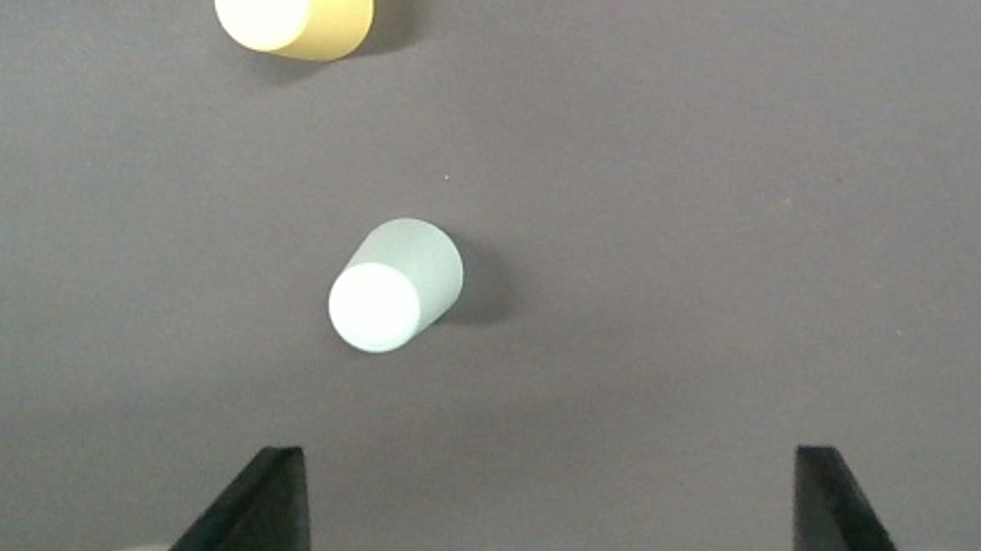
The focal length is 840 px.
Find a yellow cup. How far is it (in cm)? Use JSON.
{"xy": [297, 3], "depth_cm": 47.4}
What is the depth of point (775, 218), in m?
0.572
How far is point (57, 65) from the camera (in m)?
0.572
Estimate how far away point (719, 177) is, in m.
0.568
